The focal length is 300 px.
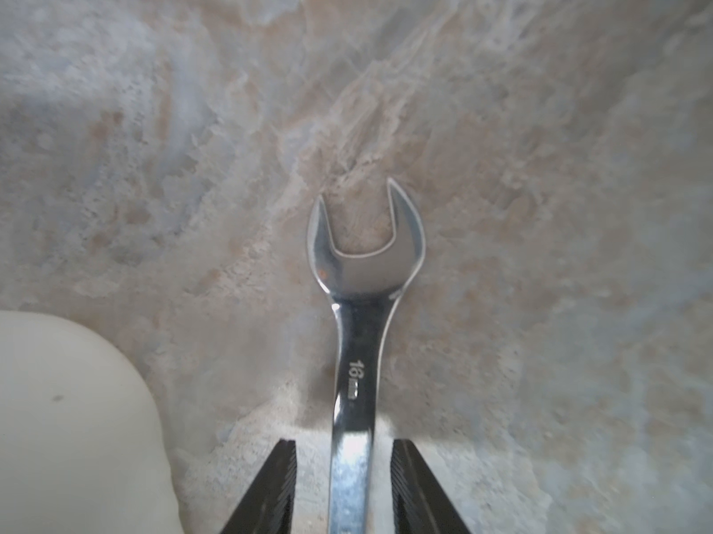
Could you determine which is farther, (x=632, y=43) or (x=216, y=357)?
(x=216, y=357)

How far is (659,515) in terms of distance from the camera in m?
0.10

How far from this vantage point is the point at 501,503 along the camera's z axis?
0.10 meters

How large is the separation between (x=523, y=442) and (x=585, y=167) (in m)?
0.08

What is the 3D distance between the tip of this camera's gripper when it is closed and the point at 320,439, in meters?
0.02

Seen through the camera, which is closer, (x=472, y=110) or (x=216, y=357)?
(x=472, y=110)

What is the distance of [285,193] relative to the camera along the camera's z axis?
0.301 feet

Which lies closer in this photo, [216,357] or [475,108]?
[475,108]

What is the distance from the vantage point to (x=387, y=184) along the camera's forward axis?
0.09 metres

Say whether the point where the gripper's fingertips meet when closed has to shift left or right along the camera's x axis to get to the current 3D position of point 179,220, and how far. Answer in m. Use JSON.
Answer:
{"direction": "left", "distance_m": 0.056}

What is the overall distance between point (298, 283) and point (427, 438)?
66mm

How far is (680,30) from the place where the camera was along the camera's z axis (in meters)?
0.07

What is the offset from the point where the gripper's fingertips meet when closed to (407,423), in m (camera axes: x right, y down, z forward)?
(0.020, -0.003, 0.008)

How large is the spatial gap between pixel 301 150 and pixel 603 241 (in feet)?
0.29

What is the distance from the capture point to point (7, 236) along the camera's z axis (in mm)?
106

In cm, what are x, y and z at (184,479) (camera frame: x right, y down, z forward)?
(-7.0, 8.1, 11.7)

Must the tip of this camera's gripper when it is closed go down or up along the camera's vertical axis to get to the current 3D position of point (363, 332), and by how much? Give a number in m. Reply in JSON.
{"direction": "up", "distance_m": 0.034}

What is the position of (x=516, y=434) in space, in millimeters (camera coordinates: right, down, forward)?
(52, 51, 98)

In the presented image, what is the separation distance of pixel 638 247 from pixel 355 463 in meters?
0.10

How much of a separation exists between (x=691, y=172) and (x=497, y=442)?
8.8cm

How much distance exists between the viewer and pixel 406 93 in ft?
0.27

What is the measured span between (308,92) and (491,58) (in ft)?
0.16

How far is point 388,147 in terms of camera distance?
0.09 meters

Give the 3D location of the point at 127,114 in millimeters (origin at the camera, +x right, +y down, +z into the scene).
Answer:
(-72, -44, 93)

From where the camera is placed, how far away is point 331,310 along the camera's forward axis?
0.315 feet
